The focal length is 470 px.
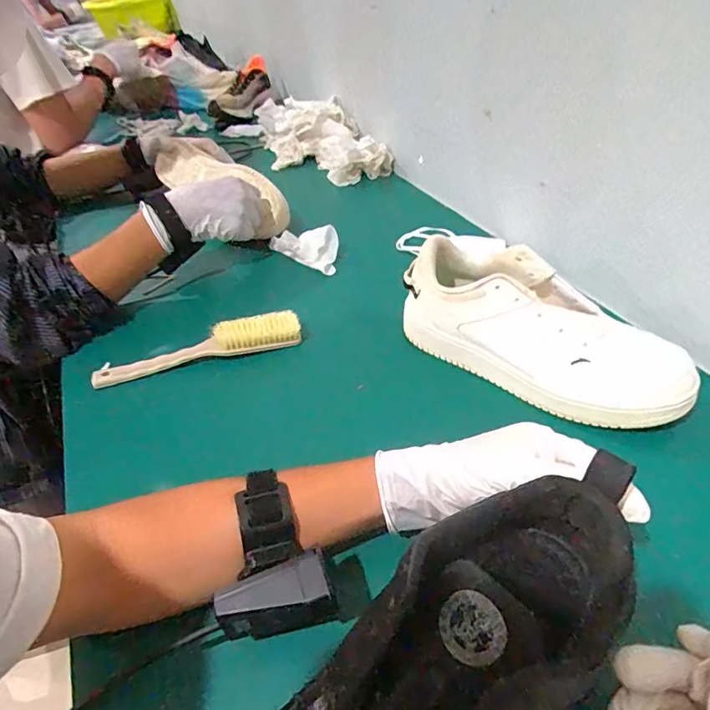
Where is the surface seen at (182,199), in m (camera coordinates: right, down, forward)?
(-0.213, -0.193, 0.586)

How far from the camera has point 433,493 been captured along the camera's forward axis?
33.1 cm

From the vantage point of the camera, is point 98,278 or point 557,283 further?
point 98,278

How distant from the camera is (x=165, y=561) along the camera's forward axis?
316 mm

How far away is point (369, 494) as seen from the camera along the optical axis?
33.5 centimetres

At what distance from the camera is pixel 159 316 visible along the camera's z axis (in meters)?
0.619

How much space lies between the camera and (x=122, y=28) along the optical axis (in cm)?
163.4

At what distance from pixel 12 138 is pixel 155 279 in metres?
0.739

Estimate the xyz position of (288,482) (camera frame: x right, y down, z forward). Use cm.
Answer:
(-4.8, 9.2, 34.3)

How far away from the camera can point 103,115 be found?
1.025 m

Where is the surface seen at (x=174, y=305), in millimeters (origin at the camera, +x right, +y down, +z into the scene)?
(-240, -66, 629)

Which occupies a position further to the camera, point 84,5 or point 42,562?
point 84,5

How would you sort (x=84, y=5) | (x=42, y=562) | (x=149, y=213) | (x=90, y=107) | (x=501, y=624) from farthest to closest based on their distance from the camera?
1. (x=84, y=5)
2. (x=90, y=107)
3. (x=149, y=213)
4. (x=42, y=562)
5. (x=501, y=624)

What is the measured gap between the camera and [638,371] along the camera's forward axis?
0.411 metres

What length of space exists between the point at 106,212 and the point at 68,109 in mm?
335

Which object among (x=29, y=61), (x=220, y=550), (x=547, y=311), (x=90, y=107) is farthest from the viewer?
(x=90, y=107)

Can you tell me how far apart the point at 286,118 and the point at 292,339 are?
66.1cm

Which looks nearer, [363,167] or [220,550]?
[220,550]

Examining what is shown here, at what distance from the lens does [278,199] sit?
0.698m

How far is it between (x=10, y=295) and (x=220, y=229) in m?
0.241

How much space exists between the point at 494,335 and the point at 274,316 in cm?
24.2

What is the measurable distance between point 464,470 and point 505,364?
0.544ft

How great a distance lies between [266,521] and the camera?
1.032 ft
